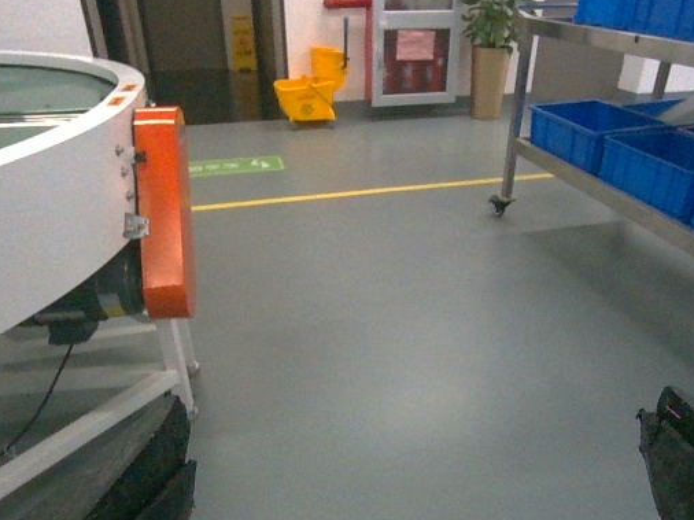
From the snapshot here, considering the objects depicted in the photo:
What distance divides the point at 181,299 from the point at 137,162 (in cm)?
28.3

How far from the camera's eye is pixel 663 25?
6.042ft

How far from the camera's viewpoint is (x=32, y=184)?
85.2 centimetres

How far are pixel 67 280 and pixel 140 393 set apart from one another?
52.0 cm

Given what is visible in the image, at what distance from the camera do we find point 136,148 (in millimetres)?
1115

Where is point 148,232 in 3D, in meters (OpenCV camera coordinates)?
(-0.392, -0.053, 1.125)

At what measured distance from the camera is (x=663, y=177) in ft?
5.732

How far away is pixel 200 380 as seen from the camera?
5.486 feet

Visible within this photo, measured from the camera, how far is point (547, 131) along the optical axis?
2.343 metres

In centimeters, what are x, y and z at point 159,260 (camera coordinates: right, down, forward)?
(-37.2, 0.1, 112.6)

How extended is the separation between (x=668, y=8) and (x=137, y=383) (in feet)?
6.531

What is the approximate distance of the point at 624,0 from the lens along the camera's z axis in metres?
2.017

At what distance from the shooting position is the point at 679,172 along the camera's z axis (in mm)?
1677

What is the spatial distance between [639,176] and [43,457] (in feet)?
6.244

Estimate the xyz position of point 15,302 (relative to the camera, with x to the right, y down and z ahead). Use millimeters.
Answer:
(-492, 64, 843)

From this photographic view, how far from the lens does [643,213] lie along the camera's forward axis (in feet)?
5.888
